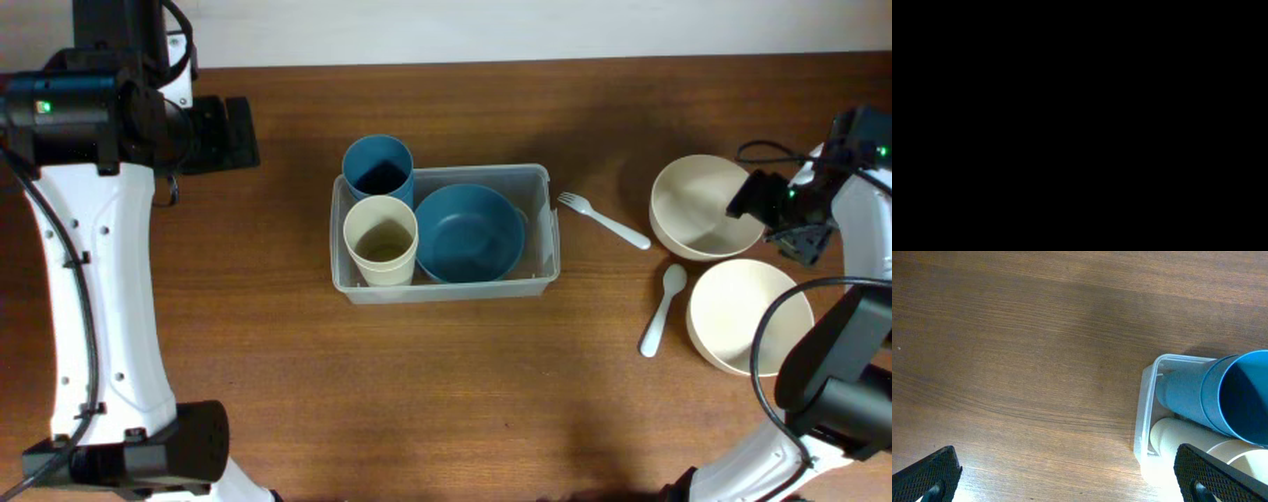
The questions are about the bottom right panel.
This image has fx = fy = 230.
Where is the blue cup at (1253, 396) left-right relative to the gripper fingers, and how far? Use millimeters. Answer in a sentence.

Laterally, the blue cup at (1253, 396) lies away from the gripper tips by 204 mm to the right.

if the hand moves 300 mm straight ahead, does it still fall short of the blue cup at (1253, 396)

no

